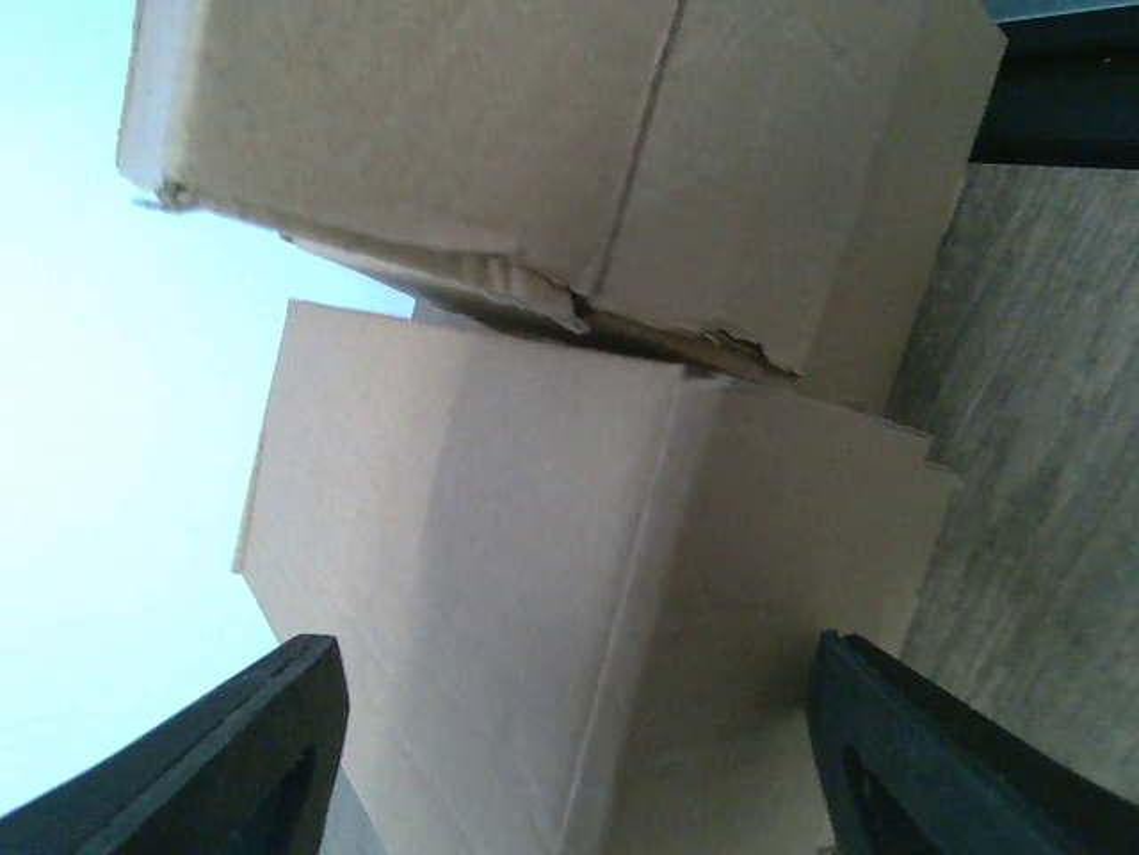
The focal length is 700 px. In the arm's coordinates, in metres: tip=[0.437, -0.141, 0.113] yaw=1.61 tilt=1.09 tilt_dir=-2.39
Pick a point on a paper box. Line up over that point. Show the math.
Paper box: at (579, 561)
Where the gripper would land: (577, 678)
Gap right in the picture ≈ 0.012 m
Gap up in the picture ≈ 0.015 m
Picture right, in the arm's axes = (cos(yaw), sin(yaw)) = (cos(1.61), sin(1.61)) = (-0.039, 0.999)
Picture up, in the arm's axes = (-sin(yaw), cos(yaw)) = (-0.999, -0.039)
Move = gap right * picture right + gap up * picture up = 0.012 * (-0.039, 0.999) + 0.015 * (-0.999, -0.039) = (-0.015, 0.011) m
New position = tip + move = (0.437, -0.141) + (-0.015, 0.011) = (0.422, -0.130) m
Length of the move = sqrt((-0.015)^2 + 0.011^2) = 0.019 m
Lined up already (within 0.02 m)? 0.019 < 0.02, so yes
